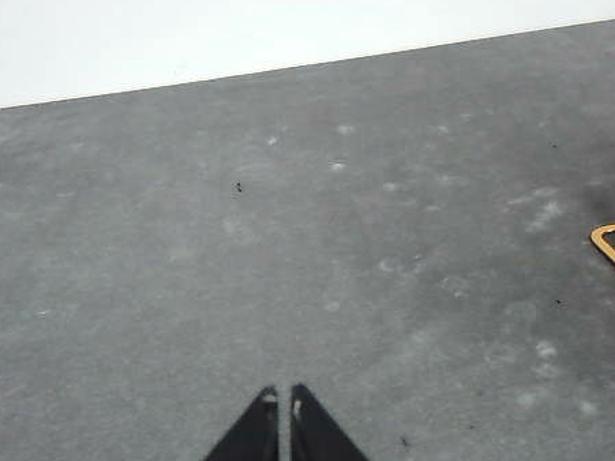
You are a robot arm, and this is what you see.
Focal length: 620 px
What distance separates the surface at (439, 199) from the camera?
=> Depth: 18.3 inches.
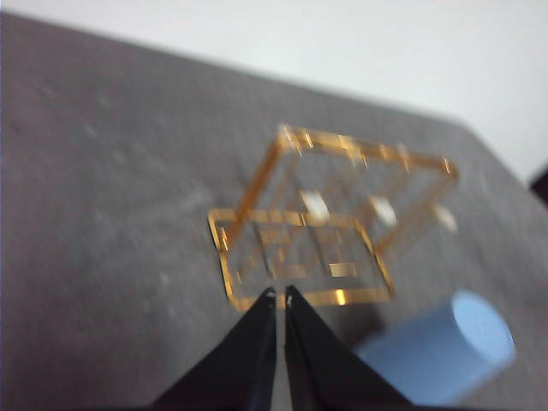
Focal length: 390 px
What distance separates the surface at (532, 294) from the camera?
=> Depth: 25.6 inches.
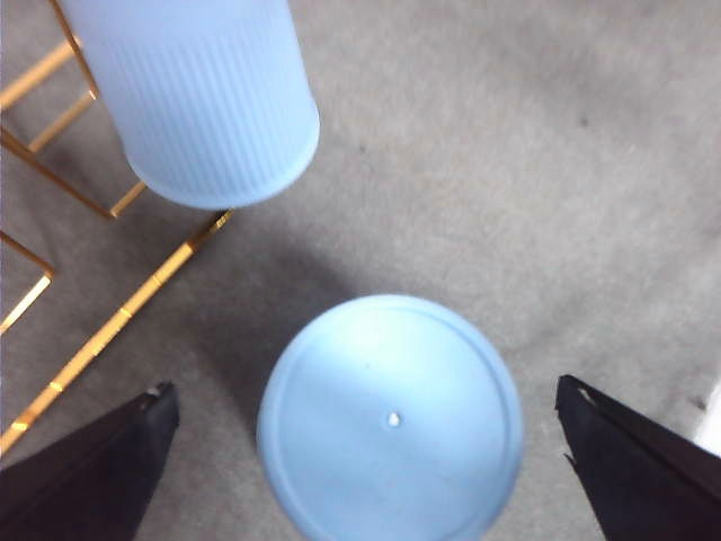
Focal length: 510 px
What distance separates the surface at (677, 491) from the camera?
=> Depth: 3.2 inches.
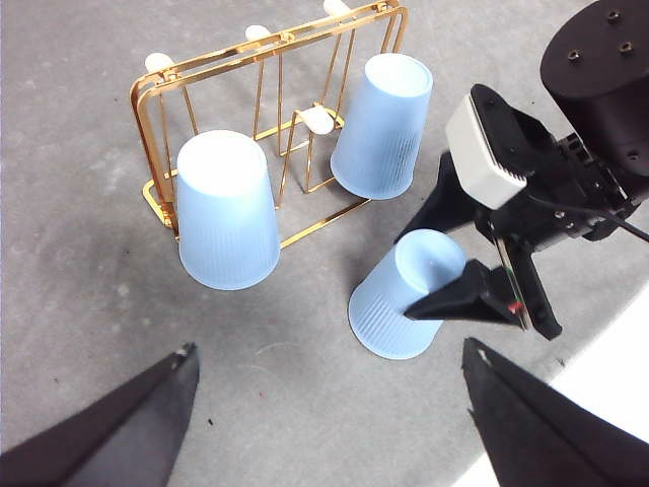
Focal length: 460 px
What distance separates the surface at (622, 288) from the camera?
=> Depth: 19.3 inches.
